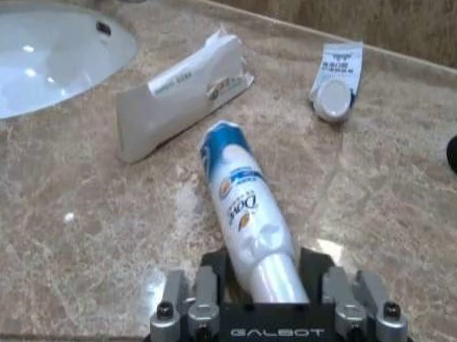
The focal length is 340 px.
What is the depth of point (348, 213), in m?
0.26
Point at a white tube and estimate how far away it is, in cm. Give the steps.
Pixel: (253, 226)
Endpoints: (221, 225), (278, 207)
Apparent span = sqrt((278 - 221)**2 + (225 - 207)**2) = 60 px
Physical span ~ 3.7 cm
Depth = focal length * physical span / apparent span = 340 * 3.7 / 60 = 21.0 cm
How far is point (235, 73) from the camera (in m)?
0.37
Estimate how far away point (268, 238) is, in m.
0.20
